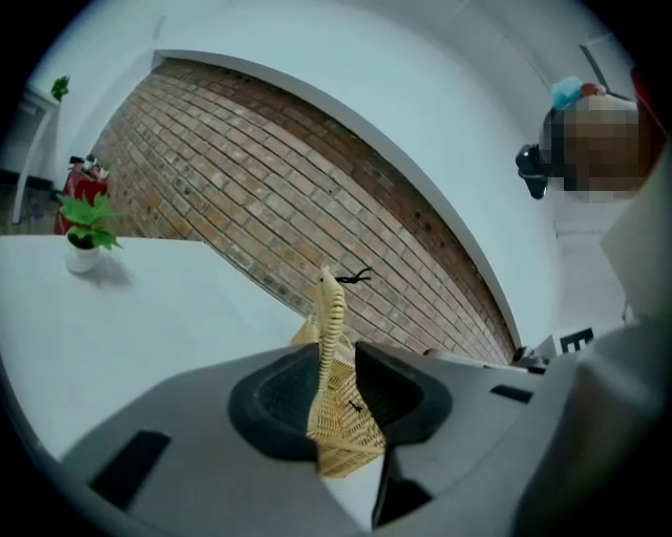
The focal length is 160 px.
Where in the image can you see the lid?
(331, 315)

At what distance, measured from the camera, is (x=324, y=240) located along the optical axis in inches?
21.97

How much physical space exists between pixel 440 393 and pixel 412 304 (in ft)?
2.252

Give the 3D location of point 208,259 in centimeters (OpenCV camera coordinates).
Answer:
(-38.7, -2.2, 40.6)

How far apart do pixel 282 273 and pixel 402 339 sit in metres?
0.593

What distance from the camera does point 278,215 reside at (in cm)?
52.2

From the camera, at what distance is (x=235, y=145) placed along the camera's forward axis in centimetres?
46.3

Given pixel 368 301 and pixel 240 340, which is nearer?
pixel 240 340

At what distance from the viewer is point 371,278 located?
0.602 m

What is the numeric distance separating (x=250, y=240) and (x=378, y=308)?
550 millimetres

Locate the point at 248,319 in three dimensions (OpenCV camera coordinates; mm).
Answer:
(-203, 122, 331)

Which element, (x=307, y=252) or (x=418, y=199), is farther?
(x=418, y=199)

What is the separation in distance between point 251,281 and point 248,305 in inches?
6.45

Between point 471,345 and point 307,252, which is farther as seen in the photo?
point 471,345

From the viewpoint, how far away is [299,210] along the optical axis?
1.748 ft

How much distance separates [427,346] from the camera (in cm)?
69.5

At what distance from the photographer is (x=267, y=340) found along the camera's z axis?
1.059 feet

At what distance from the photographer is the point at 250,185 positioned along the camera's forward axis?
1.616 ft
